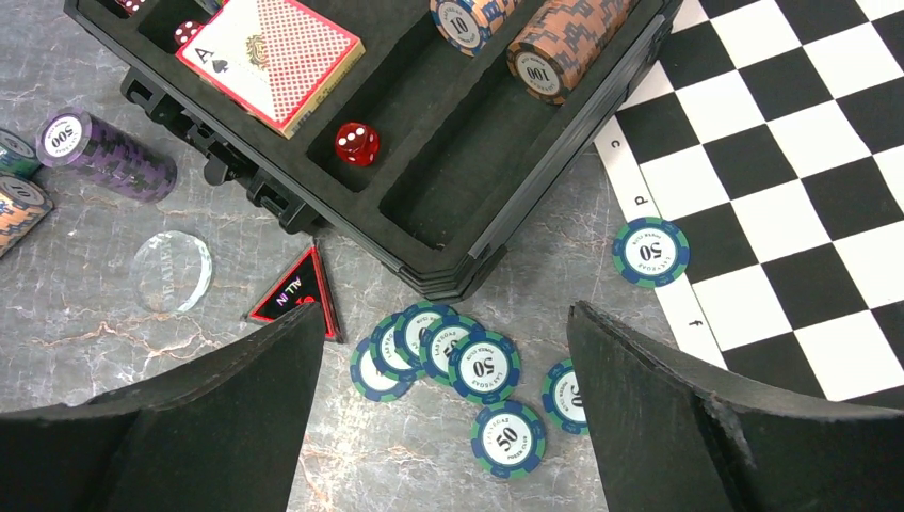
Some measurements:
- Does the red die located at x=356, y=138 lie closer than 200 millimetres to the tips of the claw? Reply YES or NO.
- YES.
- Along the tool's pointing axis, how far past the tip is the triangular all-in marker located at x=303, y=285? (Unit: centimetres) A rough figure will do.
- Roughly 9 centimetres.
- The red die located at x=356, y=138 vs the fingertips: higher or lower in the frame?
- The red die located at x=356, y=138 is higher in the frame.
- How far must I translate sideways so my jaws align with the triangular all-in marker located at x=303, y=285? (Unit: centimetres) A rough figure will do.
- Probably 9 centimetres to the left.
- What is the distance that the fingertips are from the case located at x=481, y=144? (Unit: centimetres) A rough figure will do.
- Roughly 13 centimetres.
